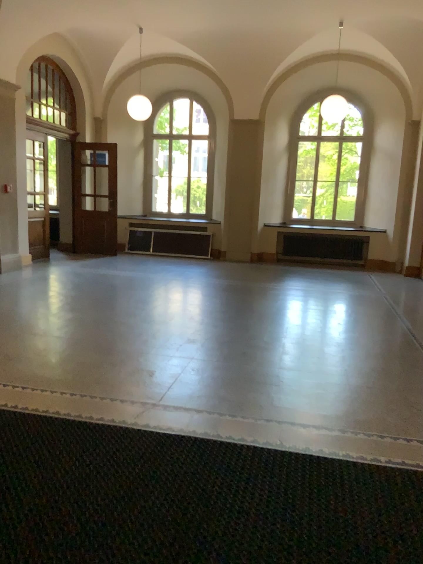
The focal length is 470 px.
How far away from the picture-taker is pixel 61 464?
258cm

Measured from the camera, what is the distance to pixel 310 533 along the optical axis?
2.13 metres

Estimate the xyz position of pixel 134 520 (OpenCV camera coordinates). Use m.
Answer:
(-0.35, 1.12, 2.17)

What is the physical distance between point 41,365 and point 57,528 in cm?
209

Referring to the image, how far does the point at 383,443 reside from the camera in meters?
2.98

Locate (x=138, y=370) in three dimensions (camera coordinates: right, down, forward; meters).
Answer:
(-0.61, 0.80, 4.02)

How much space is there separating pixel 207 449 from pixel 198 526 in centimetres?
69

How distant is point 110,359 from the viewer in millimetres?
4234

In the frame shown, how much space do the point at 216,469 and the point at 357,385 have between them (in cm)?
174

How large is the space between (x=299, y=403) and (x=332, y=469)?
2.82 ft

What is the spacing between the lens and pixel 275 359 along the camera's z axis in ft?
14.5

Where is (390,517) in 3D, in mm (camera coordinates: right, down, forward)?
(858, 1158, 2256)

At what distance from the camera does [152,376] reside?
389 centimetres

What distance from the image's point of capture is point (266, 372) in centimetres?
410

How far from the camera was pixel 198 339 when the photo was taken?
489cm

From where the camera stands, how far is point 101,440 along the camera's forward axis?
2.86 m
